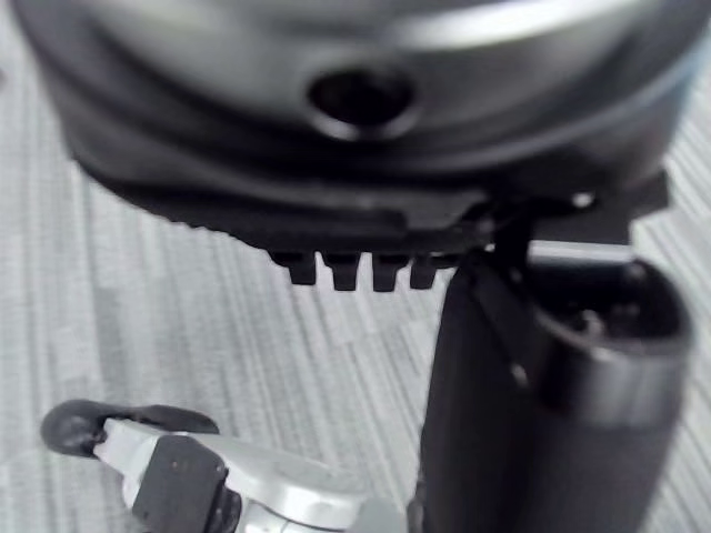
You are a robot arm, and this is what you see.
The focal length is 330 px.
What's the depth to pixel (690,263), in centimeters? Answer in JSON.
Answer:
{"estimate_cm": 100}
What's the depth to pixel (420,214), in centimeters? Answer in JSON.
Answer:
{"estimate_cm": 6}
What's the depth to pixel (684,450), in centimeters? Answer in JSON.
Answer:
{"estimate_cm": 77}
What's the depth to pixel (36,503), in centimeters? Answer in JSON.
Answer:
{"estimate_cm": 44}
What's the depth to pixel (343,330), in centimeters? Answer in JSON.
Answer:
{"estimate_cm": 63}
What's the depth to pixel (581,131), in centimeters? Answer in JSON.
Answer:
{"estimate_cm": 4}
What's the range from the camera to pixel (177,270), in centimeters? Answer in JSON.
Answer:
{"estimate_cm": 58}
